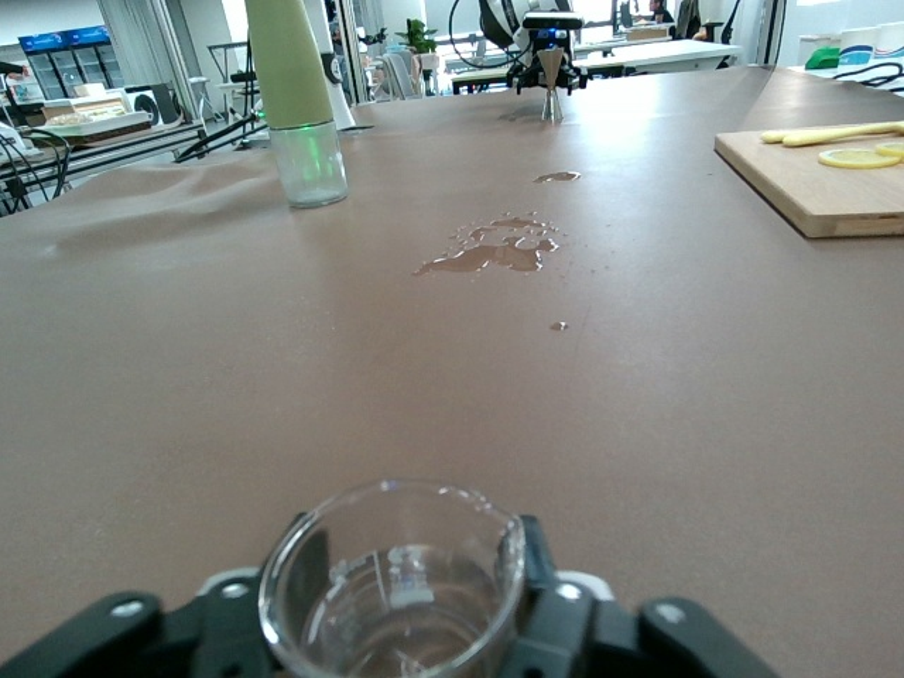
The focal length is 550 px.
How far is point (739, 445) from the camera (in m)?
0.205
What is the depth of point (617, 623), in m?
0.110
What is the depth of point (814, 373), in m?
0.239
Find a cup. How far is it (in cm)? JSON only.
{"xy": [397, 579], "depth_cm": 15.1}
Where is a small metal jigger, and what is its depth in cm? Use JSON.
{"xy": [551, 57], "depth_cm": 91.0}
